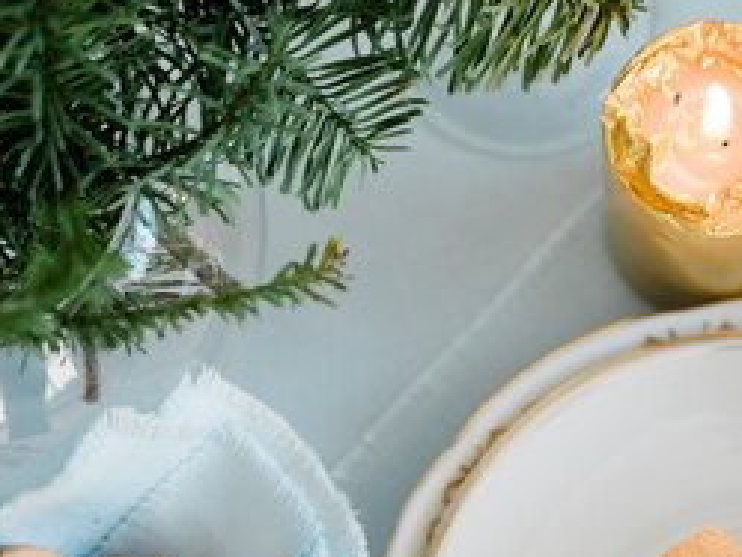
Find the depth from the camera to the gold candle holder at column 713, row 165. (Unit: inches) About 27.9 inches.
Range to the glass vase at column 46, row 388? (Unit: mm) About 720 millimetres.
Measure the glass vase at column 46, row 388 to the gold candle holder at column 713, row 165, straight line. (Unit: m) About 0.177 metres.
